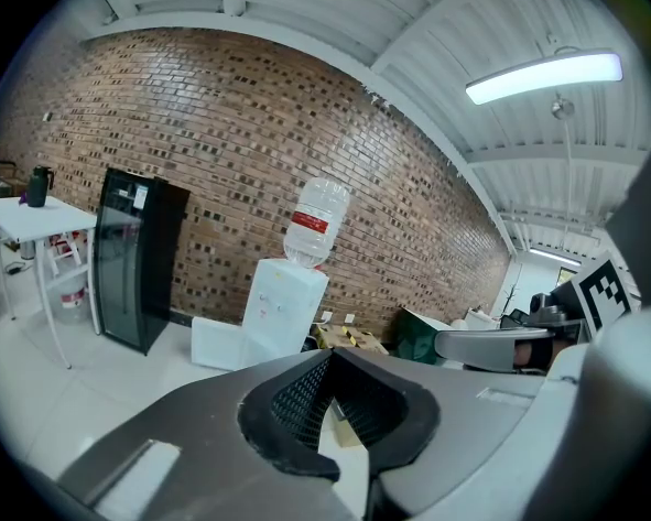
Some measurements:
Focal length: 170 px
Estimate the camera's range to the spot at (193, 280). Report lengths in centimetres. 102
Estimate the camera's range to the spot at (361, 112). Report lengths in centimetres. 104
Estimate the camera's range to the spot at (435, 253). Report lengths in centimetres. 170
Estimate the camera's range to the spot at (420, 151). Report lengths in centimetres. 129
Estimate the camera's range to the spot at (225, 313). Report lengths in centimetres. 115
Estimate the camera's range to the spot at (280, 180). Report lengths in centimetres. 103
